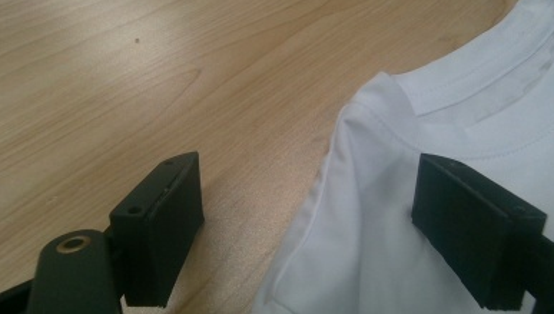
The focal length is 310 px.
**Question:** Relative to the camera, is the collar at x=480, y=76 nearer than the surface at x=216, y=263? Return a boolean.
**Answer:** False

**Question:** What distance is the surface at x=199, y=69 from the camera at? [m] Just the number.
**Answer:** 0.137

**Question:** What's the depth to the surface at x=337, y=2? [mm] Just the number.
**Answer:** 160

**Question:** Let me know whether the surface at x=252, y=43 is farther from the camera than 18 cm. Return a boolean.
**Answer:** False

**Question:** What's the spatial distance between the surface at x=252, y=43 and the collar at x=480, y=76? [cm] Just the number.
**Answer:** 10.2

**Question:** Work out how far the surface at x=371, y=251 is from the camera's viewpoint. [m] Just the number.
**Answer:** 0.098

